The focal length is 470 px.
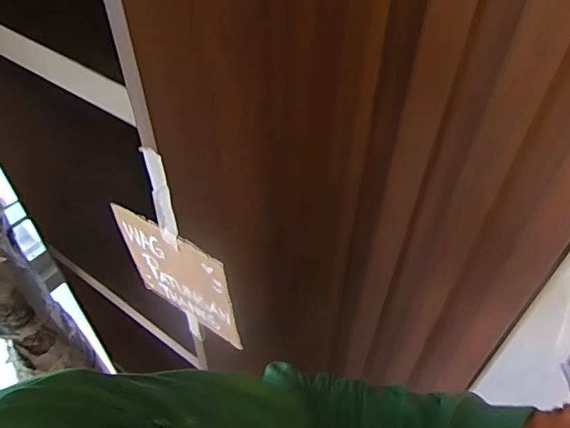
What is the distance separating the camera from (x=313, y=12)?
1.586 feet

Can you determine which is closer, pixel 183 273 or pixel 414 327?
pixel 183 273

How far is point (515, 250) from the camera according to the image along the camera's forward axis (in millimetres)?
631

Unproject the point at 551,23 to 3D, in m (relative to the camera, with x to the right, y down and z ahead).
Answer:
(0.257, -0.184, 0.450)

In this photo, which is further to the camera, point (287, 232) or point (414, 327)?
point (414, 327)

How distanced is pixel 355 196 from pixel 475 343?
13.02 inches

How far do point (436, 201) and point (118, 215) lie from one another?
429 mm

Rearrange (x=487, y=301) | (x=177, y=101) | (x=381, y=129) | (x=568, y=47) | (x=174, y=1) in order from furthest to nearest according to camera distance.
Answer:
1. (x=487, y=301)
2. (x=381, y=129)
3. (x=568, y=47)
4. (x=177, y=101)
5. (x=174, y=1)

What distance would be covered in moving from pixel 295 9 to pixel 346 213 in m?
0.394

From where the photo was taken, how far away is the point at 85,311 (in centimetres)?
113.2

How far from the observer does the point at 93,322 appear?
1.161 metres

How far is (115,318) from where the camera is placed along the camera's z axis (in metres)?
1.205

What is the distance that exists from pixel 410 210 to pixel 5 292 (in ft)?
2.344

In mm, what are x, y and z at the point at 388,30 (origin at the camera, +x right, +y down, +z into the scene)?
(124, -218, 555)

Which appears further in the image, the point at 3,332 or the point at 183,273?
the point at 3,332

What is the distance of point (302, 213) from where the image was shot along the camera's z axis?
68.2 centimetres

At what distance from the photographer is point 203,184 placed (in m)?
0.464

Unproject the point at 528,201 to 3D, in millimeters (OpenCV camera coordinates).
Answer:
(303, -15, 577)

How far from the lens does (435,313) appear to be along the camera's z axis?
810 mm

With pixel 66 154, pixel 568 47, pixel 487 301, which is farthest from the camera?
pixel 66 154

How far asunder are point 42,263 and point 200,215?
2.637ft

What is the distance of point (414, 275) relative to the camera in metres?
0.788

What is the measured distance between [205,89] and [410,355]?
0.716 metres
